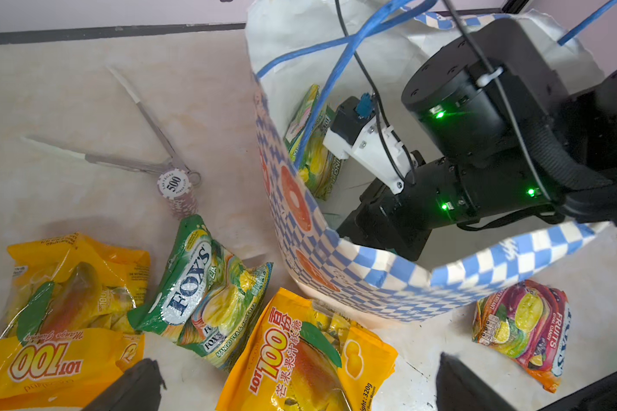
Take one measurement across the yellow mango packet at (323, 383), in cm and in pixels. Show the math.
Actual size ≈ 13.8 cm
Edges: (245, 347), (371, 406)
Apparent size = √((371 - 245)² + (406 - 347)²) = 139 px
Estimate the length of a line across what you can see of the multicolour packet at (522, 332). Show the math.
Actual size ≈ 12.9 cm
Edges: (473, 324), (566, 340)
Apparent size = √((566 - 473)² + (340 - 324)²) = 94 px
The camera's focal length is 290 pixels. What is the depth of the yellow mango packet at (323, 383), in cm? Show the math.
Depth = focal length · actual size / apparent size = 290 · 13.8 / 139 = 28.8 cm
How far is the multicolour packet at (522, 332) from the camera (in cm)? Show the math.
Depth = focal length · actual size / apparent size = 290 · 12.9 / 94 = 39.8 cm
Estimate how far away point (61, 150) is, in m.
0.413
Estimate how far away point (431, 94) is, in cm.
17.3
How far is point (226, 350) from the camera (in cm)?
33.0
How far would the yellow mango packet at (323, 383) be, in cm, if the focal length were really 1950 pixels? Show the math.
Depth = focal length · actual size / apparent size = 1950 · 13.8 / 139 = 193.6 cm
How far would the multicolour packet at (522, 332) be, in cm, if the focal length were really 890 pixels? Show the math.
Depth = focal length · actual size / apparent size = 890 · 12.9 / 94 = 122.1 cm
